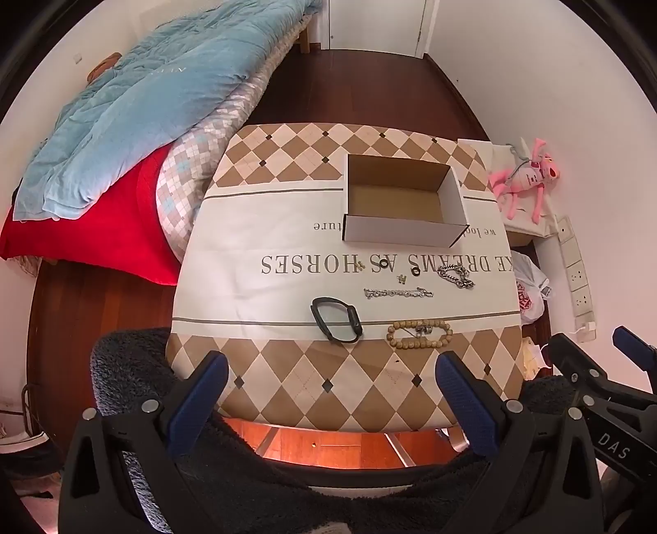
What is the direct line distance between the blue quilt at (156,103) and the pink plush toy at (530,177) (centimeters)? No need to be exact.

Around 115cm, point to point.

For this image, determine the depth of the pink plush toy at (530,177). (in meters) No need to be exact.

Looks like 0.66m.

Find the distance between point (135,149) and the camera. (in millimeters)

Its depth is about 340mm.

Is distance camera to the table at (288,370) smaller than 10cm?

no

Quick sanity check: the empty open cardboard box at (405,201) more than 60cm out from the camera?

no

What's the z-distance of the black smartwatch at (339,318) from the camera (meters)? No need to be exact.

0.34m from the camera.

